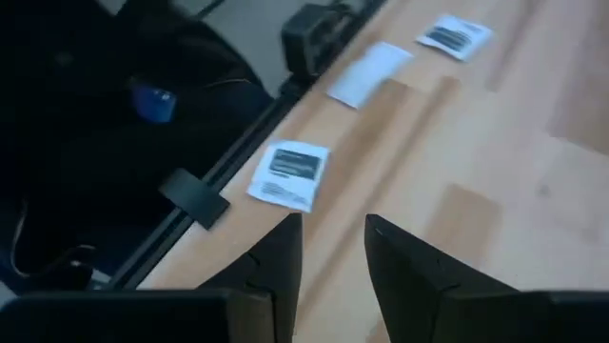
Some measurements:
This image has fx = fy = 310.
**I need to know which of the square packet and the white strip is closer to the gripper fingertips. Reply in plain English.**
Pretty sure it's the square packet.

